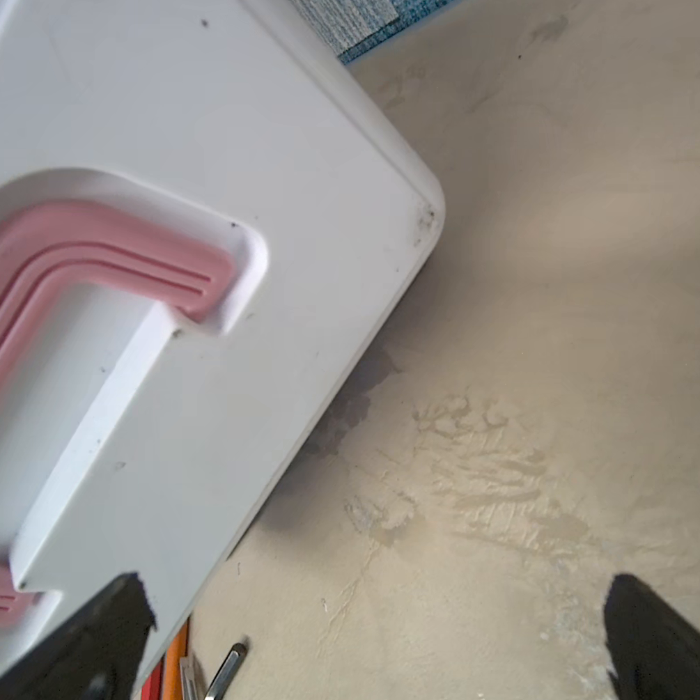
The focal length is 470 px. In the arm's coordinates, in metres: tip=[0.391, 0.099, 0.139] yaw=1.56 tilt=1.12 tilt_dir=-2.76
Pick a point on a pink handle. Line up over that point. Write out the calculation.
Pink handle: pixel (65, 244)
Going straight down, the gripper lands at: (570, 614)
Error right in the picture ≈ -0.064 m
Error up in the picture ≈ 0.084 m
Picture right, in the arm's axes = (cos(yaw), sin(yaw)) = (cos(1.56), sin(1.56)) = (0.011, 1.000)
Picture up, in the arm's axes = (-sin(yaw), cos(yaw)) = (-1.000, 0.011)
Move = error right * picture right + error up * picture up = -0.064 * (0.011, 1.000) + 0.084 * (-1.000, 0.011) = (-0.085, -0.063) m
Target = tip + move = (0.391, 0.099) + (-0.085, -0.063) = (0.306, 0.036) m
Distance to move = sqrt((-0.085)^2 + (-0.063)^2) = 0.106 m
Lined up before moving (within 0.02 m)? 0.106 >= 0.02, so no
